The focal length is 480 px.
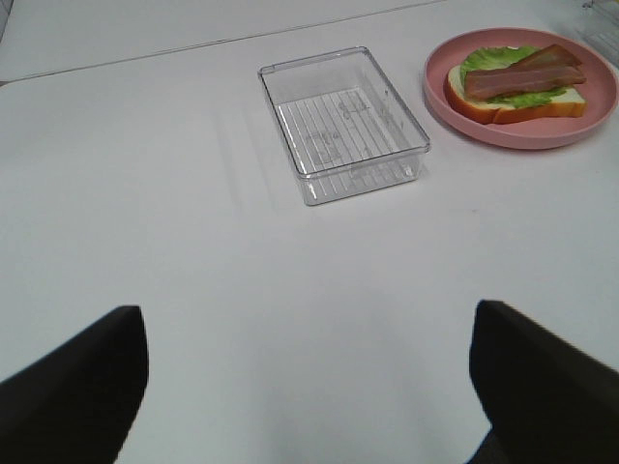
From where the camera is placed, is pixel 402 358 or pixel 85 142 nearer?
pixel 402 358

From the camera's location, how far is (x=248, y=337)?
384mm

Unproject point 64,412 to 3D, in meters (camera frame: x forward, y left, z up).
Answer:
(0.083, 0.042, -0.035)

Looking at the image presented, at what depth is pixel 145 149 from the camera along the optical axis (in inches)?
21.28

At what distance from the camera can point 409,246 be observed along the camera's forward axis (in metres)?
0.436

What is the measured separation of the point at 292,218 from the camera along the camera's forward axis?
464mm

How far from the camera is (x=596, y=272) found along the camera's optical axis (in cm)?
40.8

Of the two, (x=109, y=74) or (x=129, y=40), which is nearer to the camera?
(x=109, y=74)

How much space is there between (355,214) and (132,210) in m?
0.224

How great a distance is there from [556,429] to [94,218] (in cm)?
46.7

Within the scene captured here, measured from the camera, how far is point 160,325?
1.299 ft

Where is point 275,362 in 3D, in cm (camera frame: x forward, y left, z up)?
(37.0, 2.5, -11.7)

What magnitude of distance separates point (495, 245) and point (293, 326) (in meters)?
0.196

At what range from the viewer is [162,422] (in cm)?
34.4

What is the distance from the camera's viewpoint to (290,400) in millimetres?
350

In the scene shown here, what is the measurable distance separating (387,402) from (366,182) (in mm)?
210

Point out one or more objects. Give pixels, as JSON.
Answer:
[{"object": "clear tray", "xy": [338, 120]}]

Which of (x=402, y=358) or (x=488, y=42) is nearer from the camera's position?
(x=402, y=358)
